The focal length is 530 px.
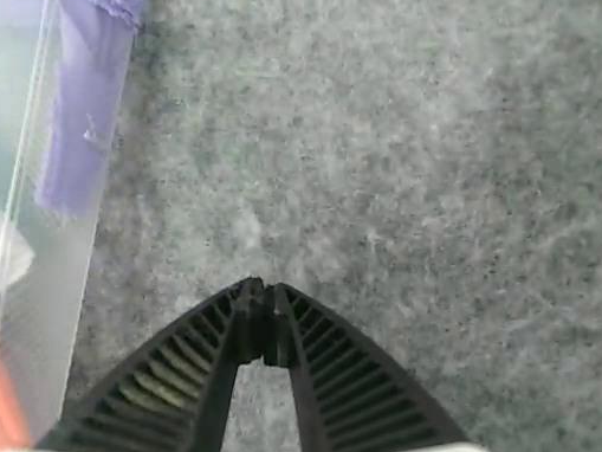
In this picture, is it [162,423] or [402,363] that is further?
[402,363]

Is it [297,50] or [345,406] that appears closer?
[345,406]

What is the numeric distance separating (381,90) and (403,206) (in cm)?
3.1

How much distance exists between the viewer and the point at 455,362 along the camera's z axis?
0.425 ft

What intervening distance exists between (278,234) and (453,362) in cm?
5.3

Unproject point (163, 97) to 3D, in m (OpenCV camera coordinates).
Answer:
(-0.038, -0.035, 0.146)

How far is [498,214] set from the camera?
0.431 feet

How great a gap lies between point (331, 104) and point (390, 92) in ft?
0.051

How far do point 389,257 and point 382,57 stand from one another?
0.172ft

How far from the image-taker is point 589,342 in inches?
4.96

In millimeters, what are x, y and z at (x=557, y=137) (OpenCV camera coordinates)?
(63, -22, 131)

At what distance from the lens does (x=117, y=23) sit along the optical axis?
0.138m

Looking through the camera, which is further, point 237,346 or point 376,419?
point 237,346

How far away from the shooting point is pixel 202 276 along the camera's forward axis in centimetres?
14.0

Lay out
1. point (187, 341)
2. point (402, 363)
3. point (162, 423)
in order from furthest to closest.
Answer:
point (402, 363)
point (187, 341)
point (162, 423)

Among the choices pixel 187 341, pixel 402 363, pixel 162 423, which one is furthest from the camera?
pixel 402 363

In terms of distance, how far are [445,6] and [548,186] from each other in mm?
53

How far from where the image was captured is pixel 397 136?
136 mm

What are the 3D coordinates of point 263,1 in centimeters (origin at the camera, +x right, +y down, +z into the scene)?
(-1.0, -6.1, 14.5)

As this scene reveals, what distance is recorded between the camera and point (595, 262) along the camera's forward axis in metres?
0.127

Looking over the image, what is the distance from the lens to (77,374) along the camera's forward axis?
0.141 m

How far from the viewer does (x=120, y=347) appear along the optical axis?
141 mm

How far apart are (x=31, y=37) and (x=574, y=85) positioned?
0.476 ft
